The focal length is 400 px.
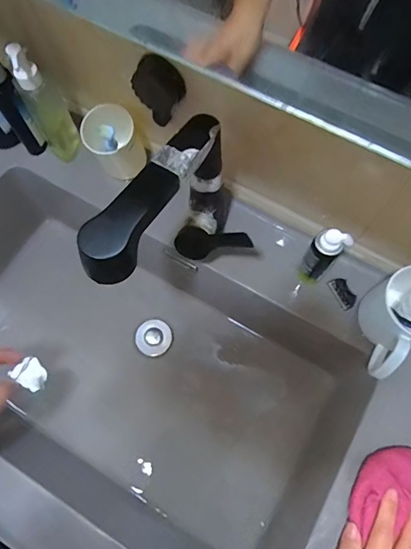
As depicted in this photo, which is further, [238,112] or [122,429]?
[122,429]

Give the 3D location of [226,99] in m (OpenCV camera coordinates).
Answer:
(0.023, -0.195, 0.444)

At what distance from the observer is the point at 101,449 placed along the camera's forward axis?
0.686 m

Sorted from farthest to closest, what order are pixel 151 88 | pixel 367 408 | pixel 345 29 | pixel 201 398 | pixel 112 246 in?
pixel 201 398
pixel 345 29
pixel 367 408
pixel 151 88
pixel 112 246

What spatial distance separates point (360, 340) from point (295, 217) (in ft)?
0.631

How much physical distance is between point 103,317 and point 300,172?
1.267 feet

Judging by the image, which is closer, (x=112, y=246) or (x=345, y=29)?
(x=112, y=246)

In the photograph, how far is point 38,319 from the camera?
2.125 ft

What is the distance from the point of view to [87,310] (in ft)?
2.130

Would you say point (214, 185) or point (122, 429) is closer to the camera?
point (214, 185)

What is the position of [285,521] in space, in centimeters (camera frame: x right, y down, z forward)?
(10.2, 31.5, 50.8)

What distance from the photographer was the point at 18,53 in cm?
42.7

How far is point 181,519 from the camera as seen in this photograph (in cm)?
66.3

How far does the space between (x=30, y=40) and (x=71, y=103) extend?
12.6cm

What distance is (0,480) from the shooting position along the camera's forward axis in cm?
46.3

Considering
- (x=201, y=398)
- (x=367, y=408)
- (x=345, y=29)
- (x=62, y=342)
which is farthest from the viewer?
(x=201, y=398)

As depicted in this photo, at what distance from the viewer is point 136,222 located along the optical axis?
0.325 m

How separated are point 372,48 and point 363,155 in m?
0.187

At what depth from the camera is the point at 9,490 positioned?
0.465 meters

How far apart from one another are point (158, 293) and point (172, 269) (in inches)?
1.94

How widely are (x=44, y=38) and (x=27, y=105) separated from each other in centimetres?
8.1

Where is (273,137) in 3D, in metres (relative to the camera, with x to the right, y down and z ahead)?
(0.085, -0.171, 0.498)

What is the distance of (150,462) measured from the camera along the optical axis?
0.698 metres
